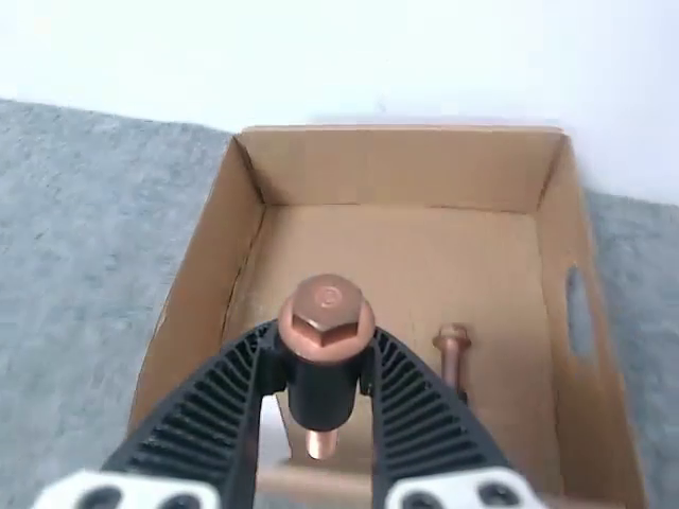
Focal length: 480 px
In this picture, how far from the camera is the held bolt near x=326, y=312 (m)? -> Maybe 0.107 metres.
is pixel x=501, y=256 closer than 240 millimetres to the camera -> No
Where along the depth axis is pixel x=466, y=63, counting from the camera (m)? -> Estimated at 0.286 metres.
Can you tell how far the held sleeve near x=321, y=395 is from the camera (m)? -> It's 0.117 metres away.
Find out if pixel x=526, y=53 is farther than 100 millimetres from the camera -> Yes
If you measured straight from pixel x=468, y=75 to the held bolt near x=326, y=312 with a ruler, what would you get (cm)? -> My estimate is 23.4 centimetres.
